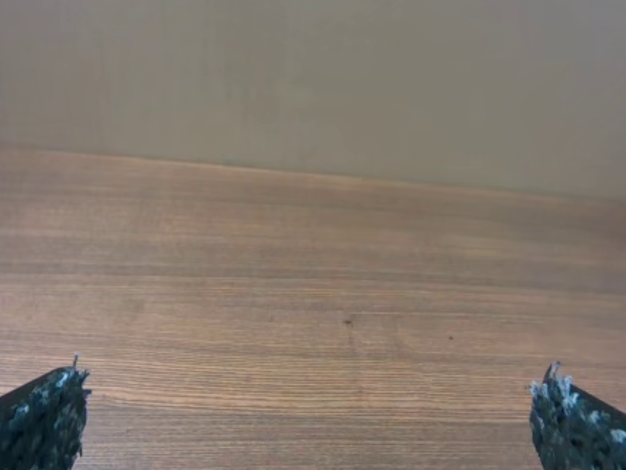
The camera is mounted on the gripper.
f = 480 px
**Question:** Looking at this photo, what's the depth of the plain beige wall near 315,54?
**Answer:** 55.6 centimeters

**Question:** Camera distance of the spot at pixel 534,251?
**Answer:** 51.8 centimeters

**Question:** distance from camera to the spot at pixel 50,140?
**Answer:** 58.9 centimeters

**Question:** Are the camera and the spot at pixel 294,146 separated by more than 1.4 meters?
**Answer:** No

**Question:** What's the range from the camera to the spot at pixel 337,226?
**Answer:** 51.4 centimeters

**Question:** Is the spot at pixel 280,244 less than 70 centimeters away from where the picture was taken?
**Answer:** Yes

